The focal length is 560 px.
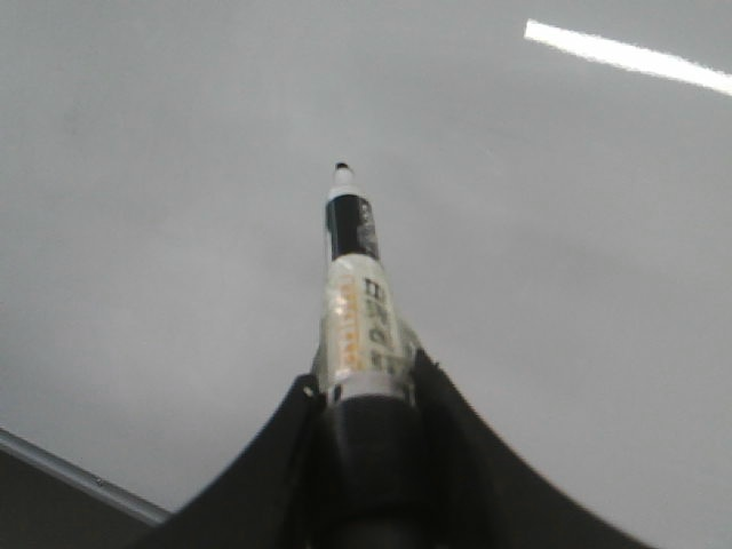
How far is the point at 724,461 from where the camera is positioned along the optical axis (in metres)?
0.262

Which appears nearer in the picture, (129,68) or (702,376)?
(702,376)

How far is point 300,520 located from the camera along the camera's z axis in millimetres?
66

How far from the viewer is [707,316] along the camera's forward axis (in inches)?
9.70

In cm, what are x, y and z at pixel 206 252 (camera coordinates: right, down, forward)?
(-8.8, -0.5, 31.6)

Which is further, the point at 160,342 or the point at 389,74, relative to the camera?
the point at 160,342

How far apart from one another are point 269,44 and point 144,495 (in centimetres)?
31.0

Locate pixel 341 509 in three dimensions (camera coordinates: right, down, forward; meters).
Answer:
(-0.003, 0.038, 0.086)

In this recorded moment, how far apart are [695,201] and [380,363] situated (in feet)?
0.613

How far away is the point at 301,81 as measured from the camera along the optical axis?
0.895 feet

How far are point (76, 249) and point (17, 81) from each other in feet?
0.328

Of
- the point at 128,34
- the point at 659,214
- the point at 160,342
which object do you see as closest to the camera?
the point at 659,214

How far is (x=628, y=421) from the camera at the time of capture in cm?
27.0

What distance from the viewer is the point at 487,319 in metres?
0.277

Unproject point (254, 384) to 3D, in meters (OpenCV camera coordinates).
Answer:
(-0.064, 0.073, 0.332)

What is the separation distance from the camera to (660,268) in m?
0.247

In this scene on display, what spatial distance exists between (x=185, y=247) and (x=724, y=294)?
0.875ft

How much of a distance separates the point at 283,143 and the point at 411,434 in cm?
21.9

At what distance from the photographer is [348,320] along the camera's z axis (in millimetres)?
127

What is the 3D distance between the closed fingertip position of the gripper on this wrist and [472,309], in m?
0.170

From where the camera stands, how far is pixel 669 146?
0.233 metres

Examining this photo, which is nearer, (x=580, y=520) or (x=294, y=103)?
(x=580, y=520)

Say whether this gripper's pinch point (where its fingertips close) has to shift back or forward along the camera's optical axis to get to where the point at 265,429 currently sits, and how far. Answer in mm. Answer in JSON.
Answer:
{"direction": "back", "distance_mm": 27}

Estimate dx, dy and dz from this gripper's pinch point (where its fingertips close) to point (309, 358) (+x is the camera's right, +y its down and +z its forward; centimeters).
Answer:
(-3.3, 2.3, 19.9)

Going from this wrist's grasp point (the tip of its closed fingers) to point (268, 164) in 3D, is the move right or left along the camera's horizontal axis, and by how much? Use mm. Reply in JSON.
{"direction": "left", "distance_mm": 52}

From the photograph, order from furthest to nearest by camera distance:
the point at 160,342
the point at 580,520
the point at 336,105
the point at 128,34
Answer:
the point at 160,342 → the point at 128,34 → the point at 336,105 → the point at 580,520

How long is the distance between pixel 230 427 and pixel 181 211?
135mm
